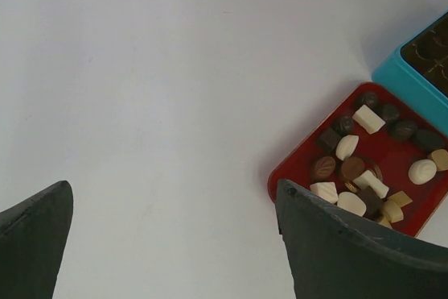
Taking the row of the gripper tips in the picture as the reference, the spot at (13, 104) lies above it.
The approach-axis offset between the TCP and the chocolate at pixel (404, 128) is 22.3 cm.
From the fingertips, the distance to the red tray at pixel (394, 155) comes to 42.0 cm.
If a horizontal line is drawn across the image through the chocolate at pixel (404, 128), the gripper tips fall below it.
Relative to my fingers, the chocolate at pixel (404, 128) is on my right.
